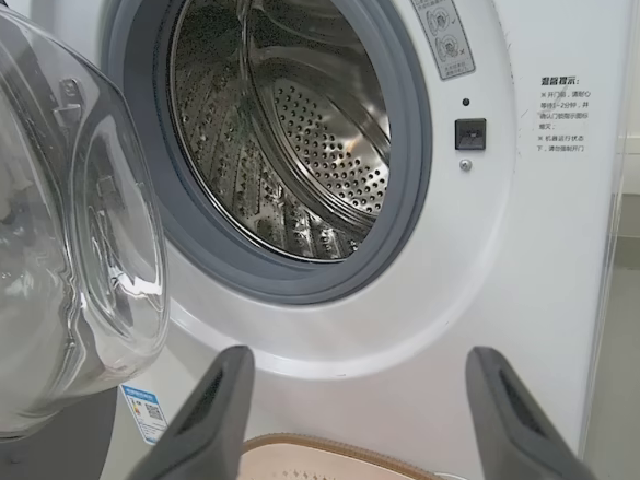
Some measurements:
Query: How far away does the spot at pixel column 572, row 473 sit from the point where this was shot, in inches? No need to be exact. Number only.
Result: 3
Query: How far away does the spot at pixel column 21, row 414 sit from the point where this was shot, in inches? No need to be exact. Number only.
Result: 12
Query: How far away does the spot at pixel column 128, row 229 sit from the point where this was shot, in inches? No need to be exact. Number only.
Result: 15
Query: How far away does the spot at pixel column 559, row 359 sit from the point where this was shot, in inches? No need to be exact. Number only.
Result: 16
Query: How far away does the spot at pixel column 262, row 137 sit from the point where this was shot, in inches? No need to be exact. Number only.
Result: 34
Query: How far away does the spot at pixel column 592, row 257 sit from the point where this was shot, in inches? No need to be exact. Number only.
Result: 14
